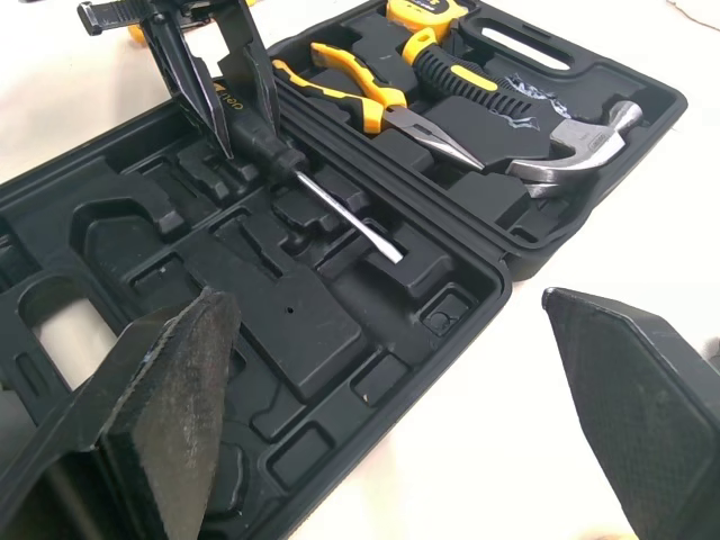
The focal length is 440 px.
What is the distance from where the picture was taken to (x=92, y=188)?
0.231 m

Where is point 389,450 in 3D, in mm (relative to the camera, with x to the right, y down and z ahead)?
(12, 74, 185)

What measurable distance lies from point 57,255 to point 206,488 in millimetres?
178

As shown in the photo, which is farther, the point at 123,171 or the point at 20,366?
the point at 123,171

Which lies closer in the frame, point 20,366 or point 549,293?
point 549,293

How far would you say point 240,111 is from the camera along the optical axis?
0.811 feet

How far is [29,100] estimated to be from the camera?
30.3 cm

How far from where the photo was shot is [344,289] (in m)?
0.208

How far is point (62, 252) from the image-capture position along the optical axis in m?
0.205

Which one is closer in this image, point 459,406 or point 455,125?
point 459,406

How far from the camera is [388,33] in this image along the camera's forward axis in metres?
0.312

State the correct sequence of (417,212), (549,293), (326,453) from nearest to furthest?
1. (549,293)
2. (326,453)
3. (417,212)

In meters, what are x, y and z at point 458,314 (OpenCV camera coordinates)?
(0.044, 0.019, 0.200)

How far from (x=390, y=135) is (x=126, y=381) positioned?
0.220 metres

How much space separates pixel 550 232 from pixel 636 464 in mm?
170

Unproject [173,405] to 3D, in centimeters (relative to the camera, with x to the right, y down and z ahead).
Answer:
(-2.8, 2.0, 6.5)

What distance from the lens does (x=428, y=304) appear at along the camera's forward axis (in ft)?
0.668

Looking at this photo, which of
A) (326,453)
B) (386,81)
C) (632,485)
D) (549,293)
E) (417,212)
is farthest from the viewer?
(386,81)

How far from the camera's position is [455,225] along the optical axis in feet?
0.705

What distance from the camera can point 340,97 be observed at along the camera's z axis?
26.9 cm

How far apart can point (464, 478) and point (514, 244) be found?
104 mm

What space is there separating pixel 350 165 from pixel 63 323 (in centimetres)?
16.2
